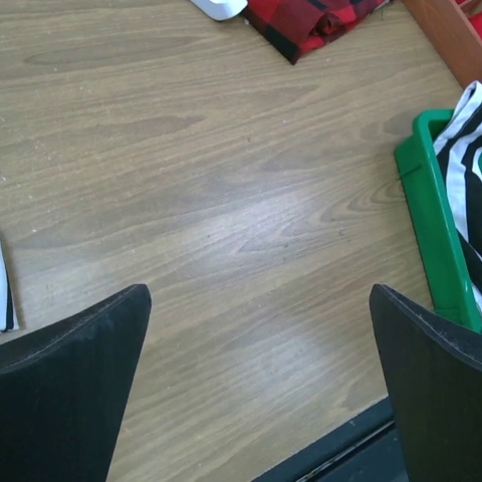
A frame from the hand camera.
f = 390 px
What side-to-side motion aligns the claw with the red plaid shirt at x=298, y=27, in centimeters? It comes to 2.9 cm to the right.
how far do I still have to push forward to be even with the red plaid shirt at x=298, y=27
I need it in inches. 12.9 in from the fingertips.
